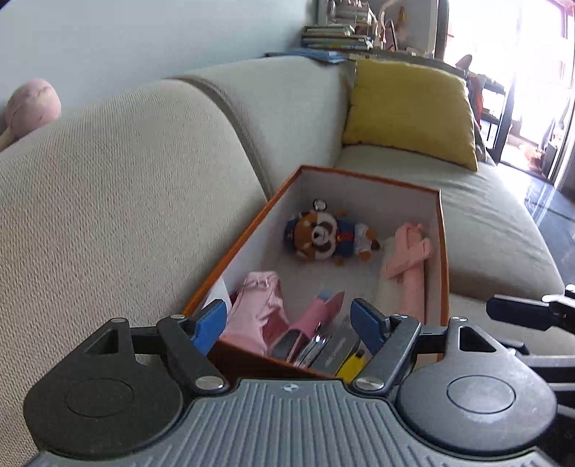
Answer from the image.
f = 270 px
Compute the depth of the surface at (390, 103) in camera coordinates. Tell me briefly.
Somewhere near 726 mm.
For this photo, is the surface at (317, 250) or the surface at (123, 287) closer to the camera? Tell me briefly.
The surface at (123, 287) is closer.
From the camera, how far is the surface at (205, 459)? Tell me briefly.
Its depth is about 36 mm.
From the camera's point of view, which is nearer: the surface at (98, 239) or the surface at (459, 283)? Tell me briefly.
The surface at (98, 239) is the nearer one.
